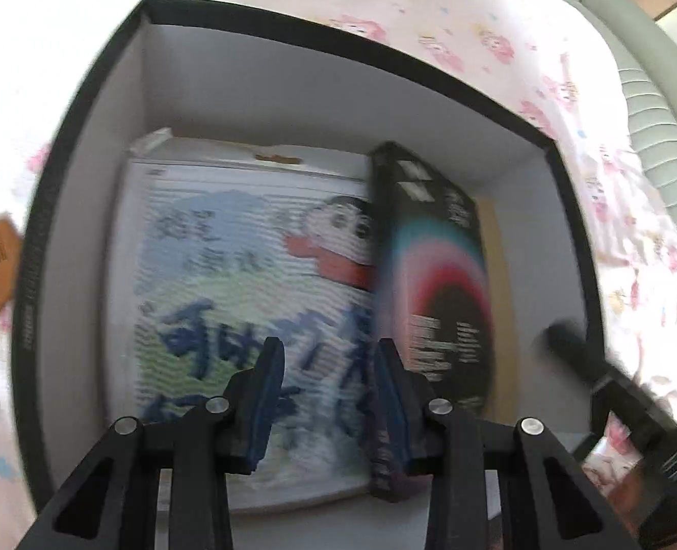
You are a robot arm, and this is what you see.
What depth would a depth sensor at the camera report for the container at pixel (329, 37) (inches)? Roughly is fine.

Maybe 5 inches.

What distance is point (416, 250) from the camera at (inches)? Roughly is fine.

It's 7 inches away.

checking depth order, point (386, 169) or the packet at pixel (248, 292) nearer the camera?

The packet at pixel (248, 292) is in front.

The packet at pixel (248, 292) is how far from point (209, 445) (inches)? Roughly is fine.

approx 3 inches

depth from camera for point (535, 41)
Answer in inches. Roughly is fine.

17 inches, roughly.

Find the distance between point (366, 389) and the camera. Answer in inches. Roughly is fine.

It's 6 inches away.

